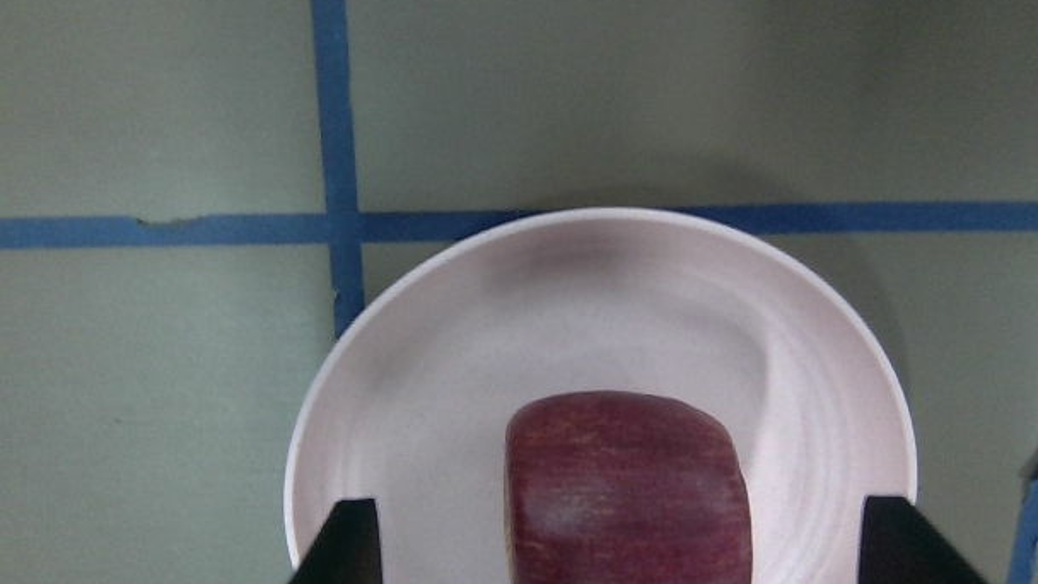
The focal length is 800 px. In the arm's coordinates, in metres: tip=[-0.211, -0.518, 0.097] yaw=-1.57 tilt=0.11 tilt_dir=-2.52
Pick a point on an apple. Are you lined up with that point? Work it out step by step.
Apple: at (627, 516)
Going straight down, the gripper lands at: (591, 398)
Gap right in the image ≈ 0.006 m
Gap up in the image ≈ -0.018 m
Image right, in the arm's axes = (cos(yaw), sin(yaw)) = (cos(-1.57), sin(-1.57)) = (0.001, -1.000)
Image up, in the arm's axes = (-sin(yaw), cos(yaw)) = (1.000, 0.001)
Move = gap right · image right + gap up · image up = 0.006 · (0.001, -1.000) + (-0.018) · (1.000, 0.001) = (-0.018, -0.006) m
New position = tip + move = (-0.211, -0.518) + (-0.018, -0.006) = (-0.229, -0.524) m
Distance to move = √((-0.018)² + (-0.006)²) = 0.019 m
Lined up (within 0.02 m)? 0.019 < 0.02, so yes
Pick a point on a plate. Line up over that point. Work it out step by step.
Plate: at (658, 303)
Going straight down, the gripper lands at: (591, 398)
Gap right in the image ≈ 0.024 m
Gap up in the image ≈ 0.017 m
Image right, in the arm's axes = (cos(yaw), sin(yaw)) = (cos(-1.57), sin(-1.57)) = (0.001, -1.000)
Image up, in the arm's axes = (-sin(yaw), cos(yaw)) = (1.000, 0.001)
Move = gap right · image right + gap up · image up = 0.024 · (0.001, -1.000) + 0.017 · (1.000, 0.001) = (0.017, -0.024) m
New position = tip + move = (-0.211, -0.518) + (0.017, -0.024) = (-0.194, -0.542) m
Distance to move = √(0.017² + (-0.024)²) = 0.029 m
Already lined up (within 0.02 m)? 0.029 ≥ 0.02, so no
